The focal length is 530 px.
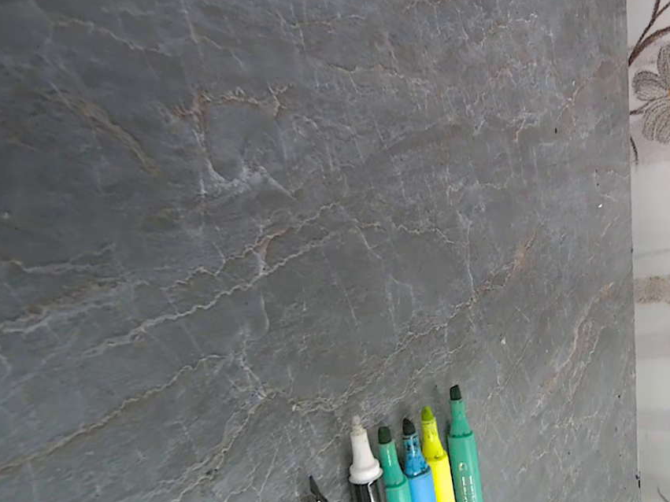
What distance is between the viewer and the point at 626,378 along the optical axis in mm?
482

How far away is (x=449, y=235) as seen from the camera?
29.4 centimetres

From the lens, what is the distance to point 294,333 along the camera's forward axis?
0.735ft

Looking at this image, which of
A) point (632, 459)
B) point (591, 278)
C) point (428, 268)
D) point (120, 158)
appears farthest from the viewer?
point (632, 459)

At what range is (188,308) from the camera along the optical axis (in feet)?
0.651

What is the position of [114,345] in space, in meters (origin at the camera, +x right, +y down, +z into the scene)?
(-0.062, 0.028, 0.183)

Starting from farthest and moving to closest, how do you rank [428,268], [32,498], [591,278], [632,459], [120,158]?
[632,459]
[591,278]
[428,268]
[120,158]
[32,498]

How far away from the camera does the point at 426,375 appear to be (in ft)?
0.902

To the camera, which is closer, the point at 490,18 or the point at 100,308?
the point at 100,308

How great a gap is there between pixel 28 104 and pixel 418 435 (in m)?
0.182

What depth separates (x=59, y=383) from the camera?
0.174m

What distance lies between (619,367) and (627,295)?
0.242 ft

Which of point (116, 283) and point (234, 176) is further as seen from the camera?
point (234, 176)

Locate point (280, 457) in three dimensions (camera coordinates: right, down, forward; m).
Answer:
(-0.020, 0.076, 0.216)

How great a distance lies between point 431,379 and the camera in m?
0.277

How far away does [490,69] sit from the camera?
33.1 cm

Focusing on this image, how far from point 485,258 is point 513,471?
13.9 centimetres

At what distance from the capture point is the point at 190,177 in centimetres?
20.3

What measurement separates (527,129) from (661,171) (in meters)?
0.321

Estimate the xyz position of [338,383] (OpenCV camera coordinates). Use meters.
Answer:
(0.002, 0.054, 0.237)

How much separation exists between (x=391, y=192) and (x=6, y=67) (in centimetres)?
14.2

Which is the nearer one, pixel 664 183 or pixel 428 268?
pixel 428 268

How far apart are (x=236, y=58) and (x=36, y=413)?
0.124 m
